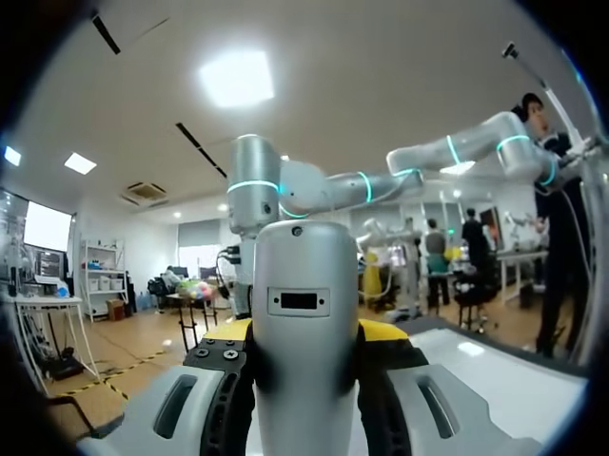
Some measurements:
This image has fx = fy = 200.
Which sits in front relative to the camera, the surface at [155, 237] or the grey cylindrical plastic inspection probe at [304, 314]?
The grey cylindrical plastic inspection probe at [304, 314]
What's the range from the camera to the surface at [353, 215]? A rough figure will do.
4.6 m
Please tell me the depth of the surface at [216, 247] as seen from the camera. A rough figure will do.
4.9 m
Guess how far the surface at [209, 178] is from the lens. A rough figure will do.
3.2 m
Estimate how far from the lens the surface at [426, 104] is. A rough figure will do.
1.7 m
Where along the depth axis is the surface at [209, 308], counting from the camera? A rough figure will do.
3.5 m
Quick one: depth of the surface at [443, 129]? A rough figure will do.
2.1 m
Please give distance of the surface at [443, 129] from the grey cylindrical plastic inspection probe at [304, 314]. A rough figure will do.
3.2 m
